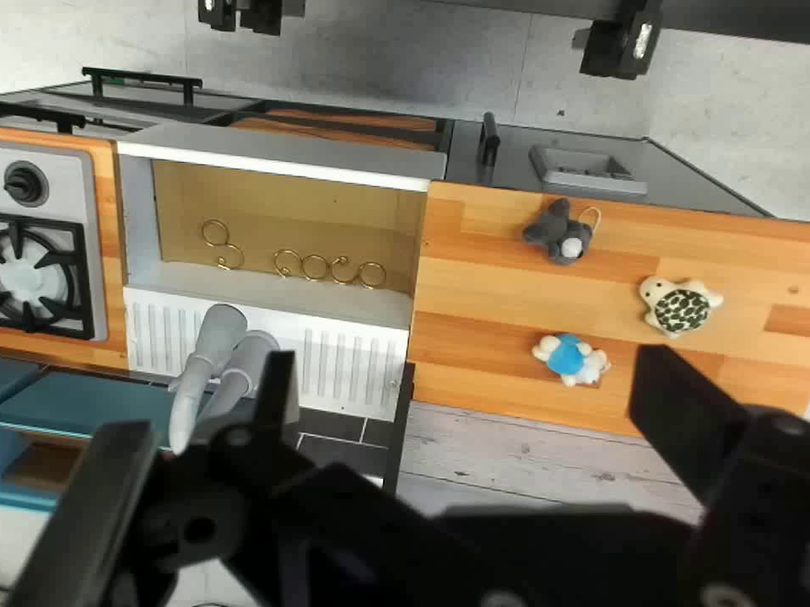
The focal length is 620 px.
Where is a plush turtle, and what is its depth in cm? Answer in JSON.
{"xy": [679, 306], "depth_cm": 58.4}
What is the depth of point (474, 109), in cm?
115.3
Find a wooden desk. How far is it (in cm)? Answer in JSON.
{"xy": [471, 287], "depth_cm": 63.0}
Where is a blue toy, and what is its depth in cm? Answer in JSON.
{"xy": [566, 356], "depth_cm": 62.2}
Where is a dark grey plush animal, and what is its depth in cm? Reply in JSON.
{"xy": [557, 233], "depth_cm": 56.1}
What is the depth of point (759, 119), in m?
1.061
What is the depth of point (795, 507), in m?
0.087
